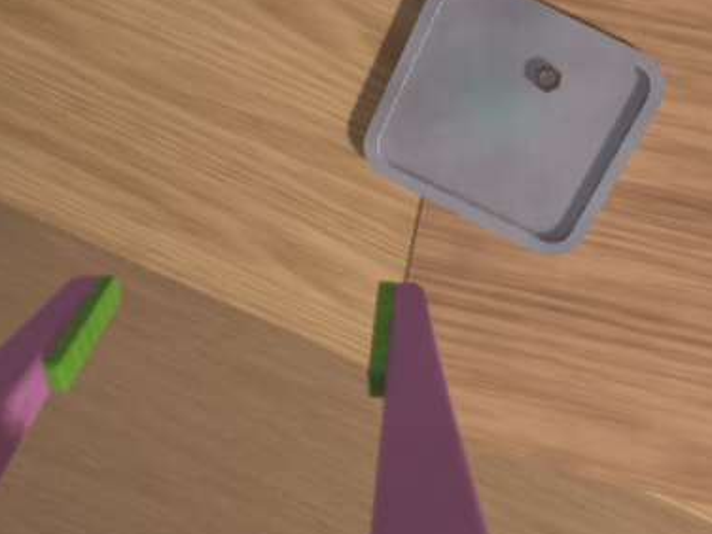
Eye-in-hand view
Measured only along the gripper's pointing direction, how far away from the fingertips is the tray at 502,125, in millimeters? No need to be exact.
269 millimetres
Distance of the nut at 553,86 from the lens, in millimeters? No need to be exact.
377 millimetres
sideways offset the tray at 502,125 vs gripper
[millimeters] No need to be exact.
63 millimetres right
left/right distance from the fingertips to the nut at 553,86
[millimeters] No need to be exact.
88 millimetres right
